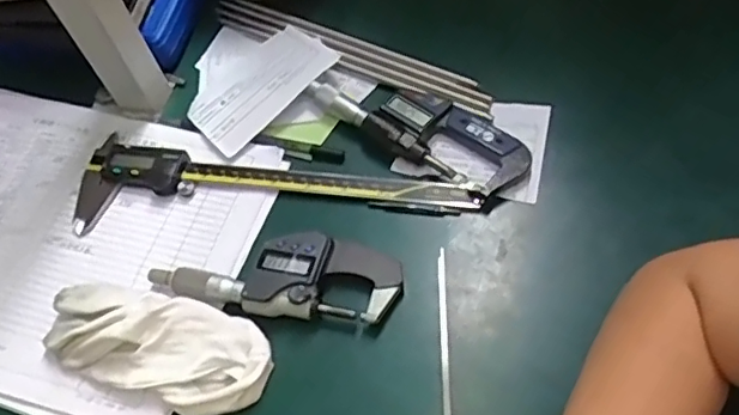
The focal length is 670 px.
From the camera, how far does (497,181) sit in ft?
1.422

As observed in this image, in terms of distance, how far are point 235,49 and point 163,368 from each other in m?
0.259

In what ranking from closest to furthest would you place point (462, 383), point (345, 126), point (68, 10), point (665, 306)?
point (665, 306), point (462, 383), point (68, 10), point (345, 126)

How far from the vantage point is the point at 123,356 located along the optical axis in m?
0.400

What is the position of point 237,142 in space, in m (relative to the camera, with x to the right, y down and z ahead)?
(-0.094, -0.046, 0.479)

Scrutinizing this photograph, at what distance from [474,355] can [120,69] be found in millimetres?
306

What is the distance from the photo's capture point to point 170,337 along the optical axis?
1.301 ft

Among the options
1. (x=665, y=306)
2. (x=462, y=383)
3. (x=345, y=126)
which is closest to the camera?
(x=665, y=306)

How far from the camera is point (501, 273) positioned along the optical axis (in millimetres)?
417

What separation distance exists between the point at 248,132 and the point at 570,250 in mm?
237

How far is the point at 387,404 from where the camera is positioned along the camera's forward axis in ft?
1.286

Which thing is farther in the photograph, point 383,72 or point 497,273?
point 383,72

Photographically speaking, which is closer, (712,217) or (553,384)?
(553,384)

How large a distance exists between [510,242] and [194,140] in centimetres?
23.6

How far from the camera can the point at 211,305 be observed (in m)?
0.414

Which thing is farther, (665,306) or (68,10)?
(68,10)

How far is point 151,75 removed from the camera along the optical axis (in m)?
0.492

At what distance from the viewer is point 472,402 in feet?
1.232

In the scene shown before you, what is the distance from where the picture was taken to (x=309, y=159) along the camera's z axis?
473 millimetres

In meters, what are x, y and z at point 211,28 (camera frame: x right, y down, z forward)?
(-0.127, -0.145, 0.542)

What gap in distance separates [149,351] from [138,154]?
15.1cm

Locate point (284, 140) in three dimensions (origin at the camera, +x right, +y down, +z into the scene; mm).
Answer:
(-61, -48, 482)

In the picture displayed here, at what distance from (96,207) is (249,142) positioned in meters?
0.115
